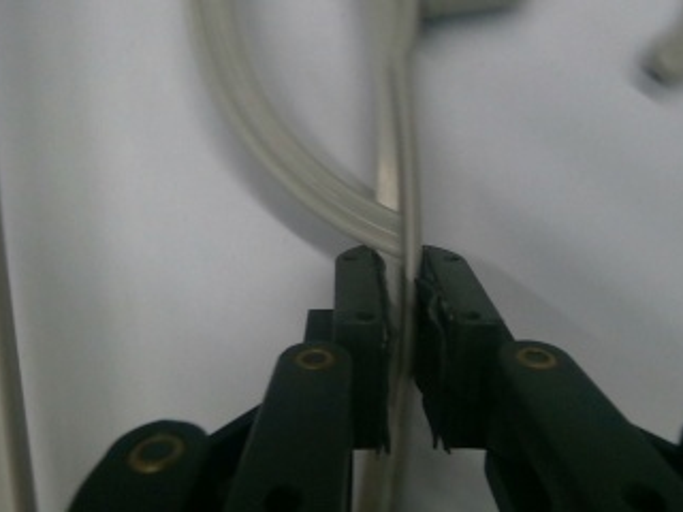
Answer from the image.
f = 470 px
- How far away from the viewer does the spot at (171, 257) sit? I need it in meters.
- 0.124 m
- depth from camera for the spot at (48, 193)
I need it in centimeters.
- 12.5 cm
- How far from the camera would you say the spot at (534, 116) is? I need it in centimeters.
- 12.1 cm
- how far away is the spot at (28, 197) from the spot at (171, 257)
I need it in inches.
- 1.4 in
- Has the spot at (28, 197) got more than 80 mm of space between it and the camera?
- Yes
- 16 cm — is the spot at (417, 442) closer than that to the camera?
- Yes
